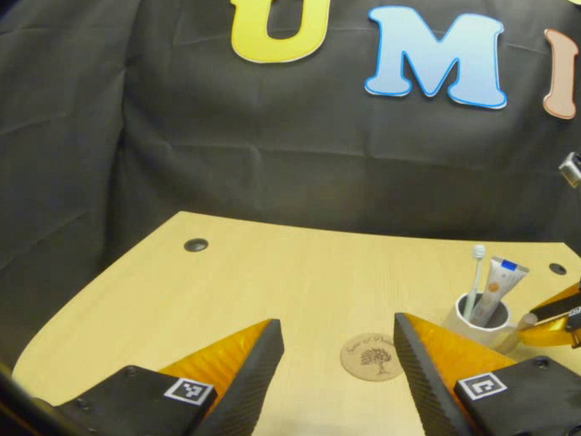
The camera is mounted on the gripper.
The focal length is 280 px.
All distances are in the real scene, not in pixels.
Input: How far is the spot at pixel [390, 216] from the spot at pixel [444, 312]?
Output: 0.411 metres.
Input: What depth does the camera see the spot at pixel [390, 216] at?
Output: 0.790 metres.
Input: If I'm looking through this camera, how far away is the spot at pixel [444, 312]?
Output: 0.449 metres.
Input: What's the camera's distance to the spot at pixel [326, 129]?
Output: 0.750 metres.
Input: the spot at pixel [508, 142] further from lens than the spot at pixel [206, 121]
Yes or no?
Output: No.
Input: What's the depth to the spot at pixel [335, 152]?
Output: 0.768 metres.
